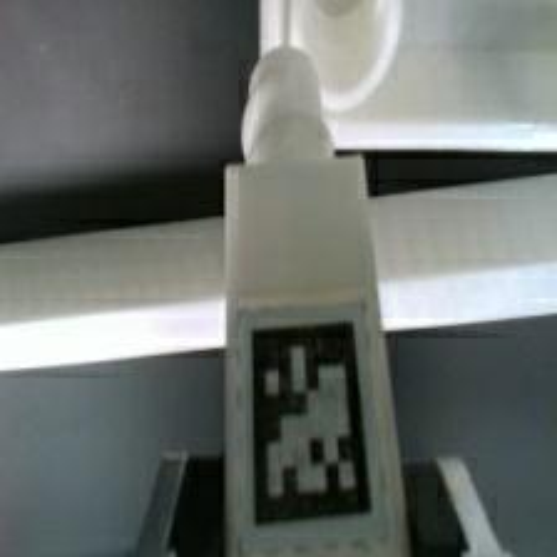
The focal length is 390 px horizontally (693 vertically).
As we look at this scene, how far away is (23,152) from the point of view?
17.3 cm

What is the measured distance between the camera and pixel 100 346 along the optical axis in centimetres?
18.1

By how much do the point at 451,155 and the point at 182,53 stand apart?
117 mm

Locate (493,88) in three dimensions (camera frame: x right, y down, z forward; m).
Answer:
(0.074, -0.036, 0.137)

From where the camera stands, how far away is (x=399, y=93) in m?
0.14

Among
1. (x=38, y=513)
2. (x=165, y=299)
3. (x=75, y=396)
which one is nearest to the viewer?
(x=165, y=299)

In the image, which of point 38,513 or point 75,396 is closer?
point 75,396

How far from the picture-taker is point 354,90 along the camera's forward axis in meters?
0.12

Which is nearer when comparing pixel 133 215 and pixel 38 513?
pixel 133 215

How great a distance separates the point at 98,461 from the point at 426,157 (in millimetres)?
261

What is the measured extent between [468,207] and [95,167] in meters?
0.17

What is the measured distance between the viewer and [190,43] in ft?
0.50

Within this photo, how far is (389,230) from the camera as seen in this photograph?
0.580ft

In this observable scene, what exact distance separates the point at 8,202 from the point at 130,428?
124 millimetres

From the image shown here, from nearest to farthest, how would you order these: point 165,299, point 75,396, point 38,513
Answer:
point 165,299 → point 75,396 → point 38,513

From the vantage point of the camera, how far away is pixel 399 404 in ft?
0.87

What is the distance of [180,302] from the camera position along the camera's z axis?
17.2 cm

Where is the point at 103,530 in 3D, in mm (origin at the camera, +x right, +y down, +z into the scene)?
(-161, 130, 354)

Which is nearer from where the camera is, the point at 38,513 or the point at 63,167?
the point at 63,167

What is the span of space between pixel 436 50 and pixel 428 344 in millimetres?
117

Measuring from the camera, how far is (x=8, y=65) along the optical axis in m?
0.15

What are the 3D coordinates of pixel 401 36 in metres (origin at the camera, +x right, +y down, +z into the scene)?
(0.045, -0.050, 0.147)

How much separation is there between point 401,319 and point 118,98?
132 mm
